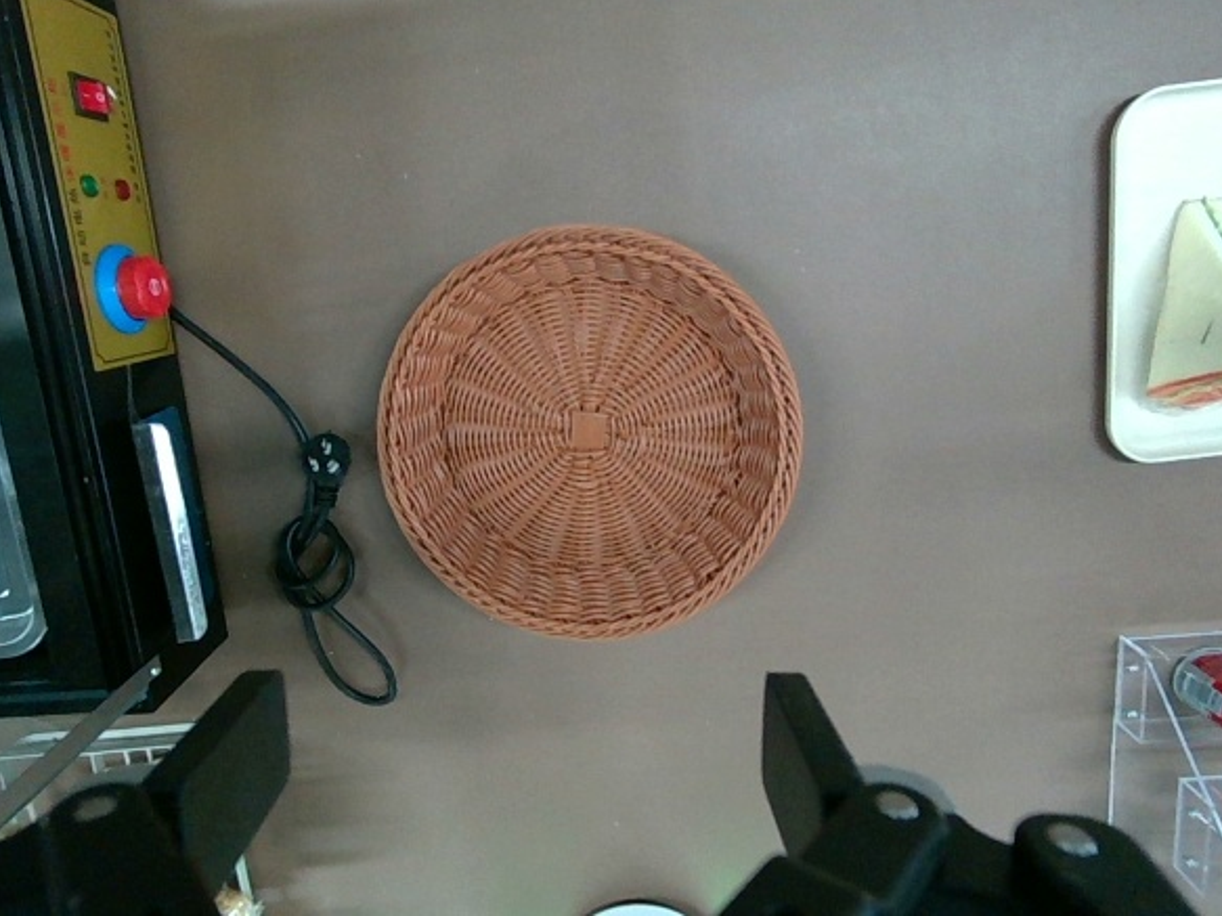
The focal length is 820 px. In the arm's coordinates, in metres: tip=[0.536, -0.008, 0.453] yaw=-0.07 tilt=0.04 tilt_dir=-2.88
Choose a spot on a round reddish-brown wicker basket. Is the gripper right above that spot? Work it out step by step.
Round reddish-brown wicker basket: at (587, 428)
Going straight down, the gripper lands at: (594, 389)
Gap right in the picture ≈ -0.005 m
Gap up in the picture ≈ -0.028 m
Picture right, in the arm's axes = (cos(yaw), sin(yaw)) = (cos(-0.07), sin(-0.07)) = (0.998, -0.070)
Picture up, in the arm's axes = (-sin(yaw), cos(yaw)) = (0.070, 0.998)
Move = gap right · picture right + gap up · picture up = -0.005 · (0.998, -0.070) + (-0.028) · (0.070, 0.998) = (-0.007, -0.028) m
Target = tip + move = (0.536, -0.008) + (-0.007, -0.028) = (0.529, -0.036) m
Length of the move = √((-0.007)² + (-0.028)²) = 0.029 m
Lined up (within 0.02 m)? 0.029 ≥ 0.02, so no
